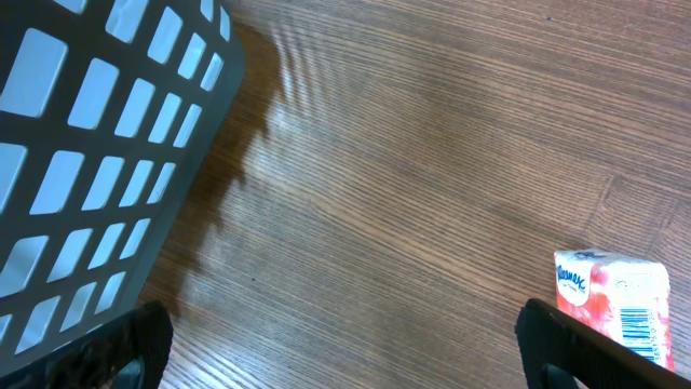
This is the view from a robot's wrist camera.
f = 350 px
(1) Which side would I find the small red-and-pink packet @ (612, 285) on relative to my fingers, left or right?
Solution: I'm going with right.
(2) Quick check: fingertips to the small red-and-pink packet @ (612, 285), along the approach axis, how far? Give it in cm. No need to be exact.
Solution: Roughly 6 centimetres.
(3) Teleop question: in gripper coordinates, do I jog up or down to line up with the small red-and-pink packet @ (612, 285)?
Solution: The gripper should go down.
